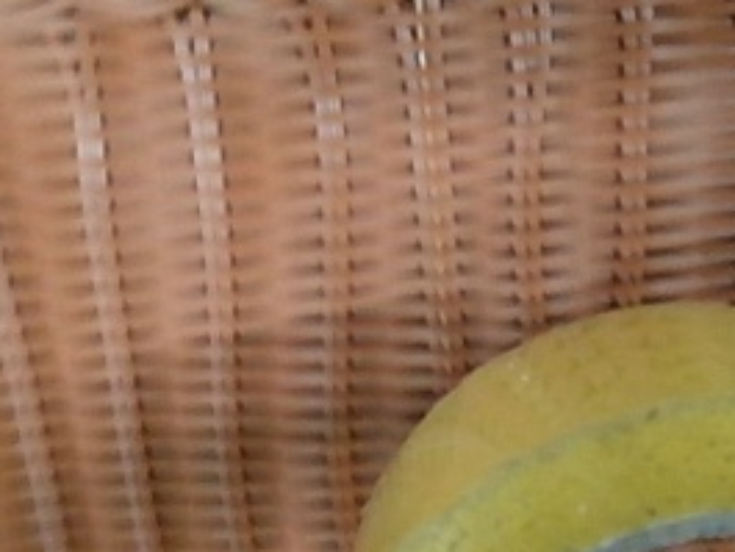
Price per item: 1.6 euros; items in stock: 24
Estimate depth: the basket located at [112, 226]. ~0.222 m
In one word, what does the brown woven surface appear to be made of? Wicker
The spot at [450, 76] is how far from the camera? ~0.215 m
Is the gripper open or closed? No gripper is visible in this photo, so it can't be told.
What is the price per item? 1.6 euros
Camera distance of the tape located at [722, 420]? ~0.120 m
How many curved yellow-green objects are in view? Just one
